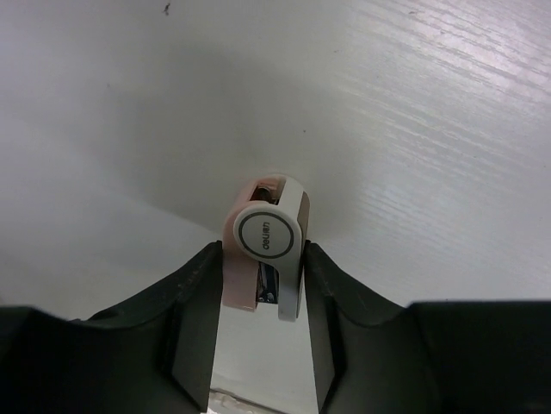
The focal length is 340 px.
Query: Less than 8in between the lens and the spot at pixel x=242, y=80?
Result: yes
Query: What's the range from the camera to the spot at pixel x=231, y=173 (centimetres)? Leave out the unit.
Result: 14.6
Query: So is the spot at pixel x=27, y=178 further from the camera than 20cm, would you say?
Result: no
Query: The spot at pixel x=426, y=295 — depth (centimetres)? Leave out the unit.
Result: 16.7
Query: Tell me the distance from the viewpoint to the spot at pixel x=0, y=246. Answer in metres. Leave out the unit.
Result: 0.182
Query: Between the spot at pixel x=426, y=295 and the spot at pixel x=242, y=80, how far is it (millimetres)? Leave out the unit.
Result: 132
